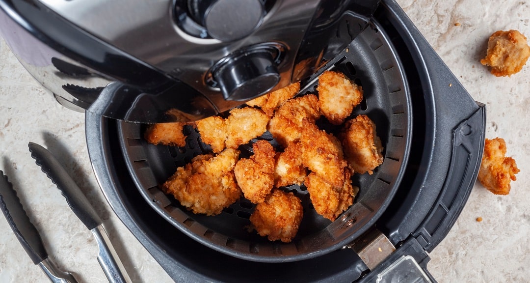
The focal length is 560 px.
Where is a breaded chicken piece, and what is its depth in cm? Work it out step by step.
Location: (206, 183)
Edges: (167, 193), (232, 172)
Size in the image = √((232 − 167)² + (193 − 172)²) = 68 px
Physical size ≈ 5.4 cm
Distance = focal length × physical size ÷ size in the image = 560 × 5.4 ÷ 68 = 44.5 cm
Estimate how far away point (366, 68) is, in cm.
45.7
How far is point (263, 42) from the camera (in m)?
0.314
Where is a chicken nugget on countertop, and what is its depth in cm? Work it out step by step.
Location: (497, 167)
Edges: (494, 138), (499, 193)
Size in the image = √((499 − 494)² + (193 − 138)²) = 55 px
Physical size ≈ 4.7 cm
Distance = focal length × physical size ÷ size in the image = 560 × 4.7 ÷ 55 = 47.9 cm
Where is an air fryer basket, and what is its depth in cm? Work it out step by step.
Location: (313, 228)
Edges: (167, 219), (410, 113)
Size in the image = √((410 − 167)² + (219 − 113)²) = 265 px
Physical size ≈ 20.7 cm
Distance = focal length × physical size ÷ size in the image = 560 × 20.7 ÷ 265 = 43.7 cm
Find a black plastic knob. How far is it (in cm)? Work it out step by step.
Location: (247, 76)
Edges: (218, 84), (276, 67)
Size in the image = √((276 − 218)² + (84 − 67)²) = 60 px
Physical size ≈ 3.4 cm
Distance = focal length × physical size ÷ size in the image = 560 × 3.4 ÷ 60 = 31.7 cm
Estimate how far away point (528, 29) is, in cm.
49.5
